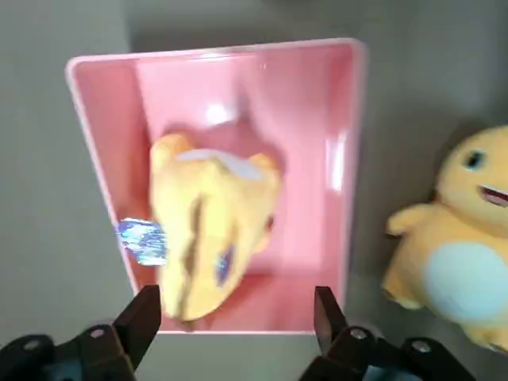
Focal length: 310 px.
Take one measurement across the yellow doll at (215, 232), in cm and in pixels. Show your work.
Actual span ≈ 16.5 cm
Edge pixels: (215, 151), (215, 308)
Apparent span = 308 - 151 = 157 px
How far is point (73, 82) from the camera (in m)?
0.257
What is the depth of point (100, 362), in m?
0.080
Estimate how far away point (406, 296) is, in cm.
39.0
